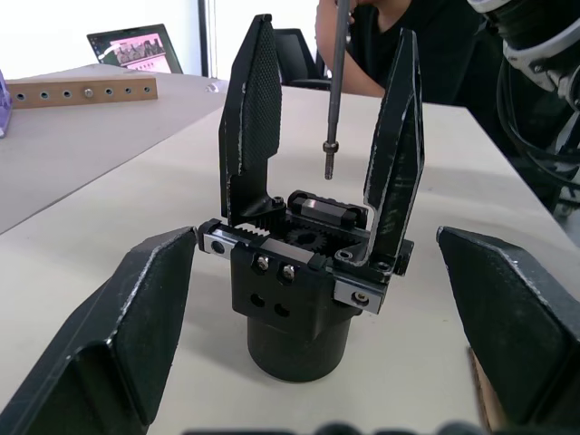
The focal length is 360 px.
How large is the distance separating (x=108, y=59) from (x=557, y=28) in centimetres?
86.7

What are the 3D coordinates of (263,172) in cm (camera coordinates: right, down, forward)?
(-1.0, -1.8, 14.6)

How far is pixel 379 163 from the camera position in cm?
10.1

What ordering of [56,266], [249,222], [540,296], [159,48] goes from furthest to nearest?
[159,48], [56,266], [249,222], [540,296]

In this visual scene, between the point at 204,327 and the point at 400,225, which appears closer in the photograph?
the point at 400,225

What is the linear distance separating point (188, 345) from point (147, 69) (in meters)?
0.938

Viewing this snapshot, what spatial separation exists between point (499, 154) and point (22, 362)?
0.478m

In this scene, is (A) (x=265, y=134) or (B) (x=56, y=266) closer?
(A) (x=265, y=134)

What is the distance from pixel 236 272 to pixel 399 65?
8.5cm

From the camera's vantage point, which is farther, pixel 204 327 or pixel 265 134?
pixel 204 327

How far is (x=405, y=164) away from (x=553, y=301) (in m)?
0.051

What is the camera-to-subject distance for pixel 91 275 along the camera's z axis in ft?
0.663

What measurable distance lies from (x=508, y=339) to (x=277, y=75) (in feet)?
0.335

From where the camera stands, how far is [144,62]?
3.019ft

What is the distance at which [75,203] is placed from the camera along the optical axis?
10.63 inches

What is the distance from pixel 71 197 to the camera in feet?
0.911

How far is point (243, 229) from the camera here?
0.468ft

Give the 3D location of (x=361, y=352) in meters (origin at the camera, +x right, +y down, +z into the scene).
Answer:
(0.035, 0.065, 0.167)

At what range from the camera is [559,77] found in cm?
24.6

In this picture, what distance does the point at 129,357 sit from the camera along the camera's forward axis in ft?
0.200

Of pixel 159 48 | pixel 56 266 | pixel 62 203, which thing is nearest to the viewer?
pixel 56 266

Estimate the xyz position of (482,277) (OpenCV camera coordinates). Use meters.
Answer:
(0.044, 0.014, 0.078)

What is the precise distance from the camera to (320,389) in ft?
0.490
